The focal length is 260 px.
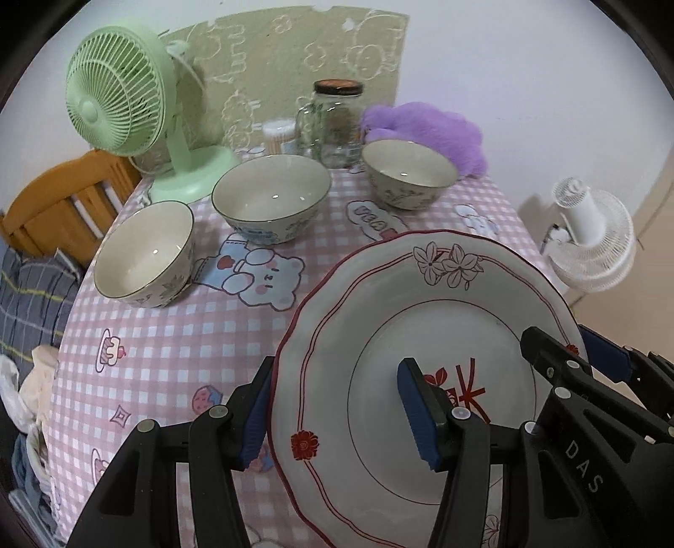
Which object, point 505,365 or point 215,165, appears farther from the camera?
point 215,165

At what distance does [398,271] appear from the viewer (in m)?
0.127

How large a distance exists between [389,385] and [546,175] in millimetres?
723

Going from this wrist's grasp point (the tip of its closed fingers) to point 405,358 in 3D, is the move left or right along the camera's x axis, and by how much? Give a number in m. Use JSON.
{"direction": "right", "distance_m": 0.030}

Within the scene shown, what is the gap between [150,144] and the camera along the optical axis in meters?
0.225

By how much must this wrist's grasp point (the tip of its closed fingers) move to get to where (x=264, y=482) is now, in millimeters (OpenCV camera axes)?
(-59, 115, 30)

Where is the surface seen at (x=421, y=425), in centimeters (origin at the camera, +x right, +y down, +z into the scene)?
(2.8, 4.5, 7.8)

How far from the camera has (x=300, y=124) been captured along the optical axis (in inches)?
12.66

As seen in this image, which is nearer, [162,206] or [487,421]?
[487,421]

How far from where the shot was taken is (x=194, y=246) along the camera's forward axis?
0.719ft

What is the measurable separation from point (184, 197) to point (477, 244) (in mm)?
390

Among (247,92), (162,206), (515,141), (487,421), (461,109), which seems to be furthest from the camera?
(515,141)

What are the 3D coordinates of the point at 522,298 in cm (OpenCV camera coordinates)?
(10.6, 0.2, 12.3)

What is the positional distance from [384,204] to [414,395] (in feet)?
0.970

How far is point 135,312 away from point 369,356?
0.271 metres

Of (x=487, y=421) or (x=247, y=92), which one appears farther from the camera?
(x=247, y=92)

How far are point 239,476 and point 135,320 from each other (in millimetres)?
202

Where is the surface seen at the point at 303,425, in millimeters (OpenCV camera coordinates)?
(-14, 51, 92)

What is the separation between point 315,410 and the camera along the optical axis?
0.321 ft

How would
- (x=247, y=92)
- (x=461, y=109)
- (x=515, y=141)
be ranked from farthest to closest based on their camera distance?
(x=515, y=141) → (x=461, y=109) → (x=247, y=92)

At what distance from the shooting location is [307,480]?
3.15 inches

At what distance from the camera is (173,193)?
12.64 inches

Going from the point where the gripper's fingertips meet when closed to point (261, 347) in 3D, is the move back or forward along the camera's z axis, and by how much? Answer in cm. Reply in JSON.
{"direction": "forward", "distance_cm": 9.2}

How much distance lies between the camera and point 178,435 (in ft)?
0.210

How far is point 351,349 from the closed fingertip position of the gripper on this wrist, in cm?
1.6

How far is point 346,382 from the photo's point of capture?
0.115 meters

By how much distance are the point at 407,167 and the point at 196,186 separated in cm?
31.5
